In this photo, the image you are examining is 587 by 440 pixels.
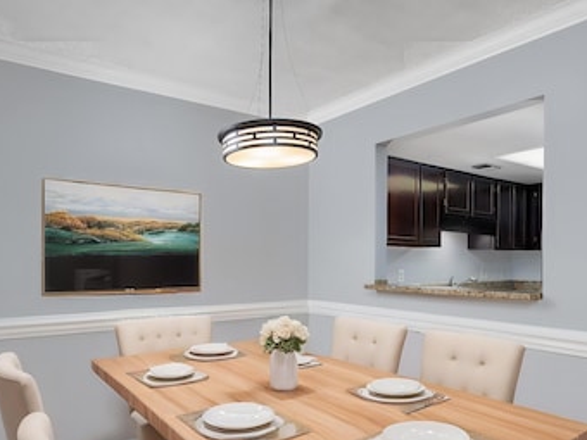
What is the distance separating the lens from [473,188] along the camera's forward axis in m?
5.26

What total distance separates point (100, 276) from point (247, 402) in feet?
5.96

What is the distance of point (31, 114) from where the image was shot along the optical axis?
111 inches

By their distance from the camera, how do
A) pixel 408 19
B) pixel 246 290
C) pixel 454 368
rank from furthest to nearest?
pixel 246 290 → pixel 408 19 → pixel 454 368

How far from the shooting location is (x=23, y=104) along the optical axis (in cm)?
280

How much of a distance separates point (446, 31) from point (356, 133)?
110 centimetres

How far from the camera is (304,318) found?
13.3ft

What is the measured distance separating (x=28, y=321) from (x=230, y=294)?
1.45 m

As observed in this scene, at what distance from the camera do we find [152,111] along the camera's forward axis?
3320 millimetres

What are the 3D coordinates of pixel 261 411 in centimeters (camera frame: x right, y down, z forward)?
(-10, 61, 141)

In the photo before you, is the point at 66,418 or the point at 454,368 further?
the point at 66,418

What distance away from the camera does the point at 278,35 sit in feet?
8.99

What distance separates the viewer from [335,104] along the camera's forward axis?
3884mm

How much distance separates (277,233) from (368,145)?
3.35 feet

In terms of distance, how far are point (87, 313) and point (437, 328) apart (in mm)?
2286

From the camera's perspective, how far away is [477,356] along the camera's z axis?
2075mm

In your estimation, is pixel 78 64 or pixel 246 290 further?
pixel 246 290

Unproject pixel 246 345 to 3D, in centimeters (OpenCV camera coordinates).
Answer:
(-28, 74, 264)

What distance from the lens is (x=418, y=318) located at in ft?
10.3

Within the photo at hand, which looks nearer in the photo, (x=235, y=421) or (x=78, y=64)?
(x=235, y=421)

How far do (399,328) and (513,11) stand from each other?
5.66 ft

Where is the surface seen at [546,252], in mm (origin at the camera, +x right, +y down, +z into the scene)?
(1345, 192, 2573)

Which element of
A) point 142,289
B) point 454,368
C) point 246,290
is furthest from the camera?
point 246,290
